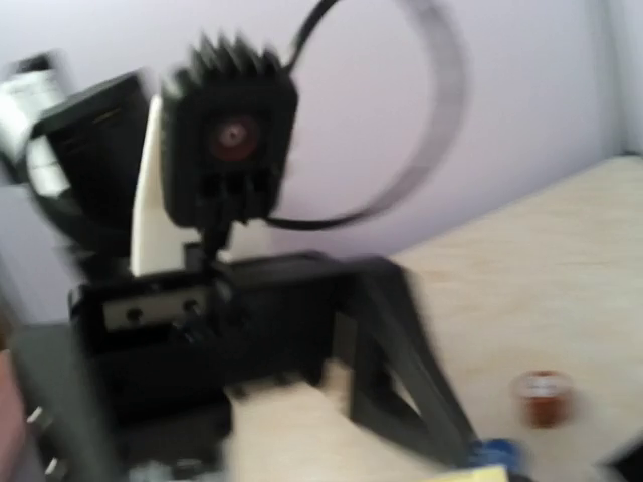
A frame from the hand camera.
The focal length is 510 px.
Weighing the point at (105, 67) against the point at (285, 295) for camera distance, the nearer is the point at (285, 295).
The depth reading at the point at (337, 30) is 0.660 m.
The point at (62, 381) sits 0.134 m from the camera.
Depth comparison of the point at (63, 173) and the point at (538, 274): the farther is the point at (538, 274).
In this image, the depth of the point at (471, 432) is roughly 0.154 m.
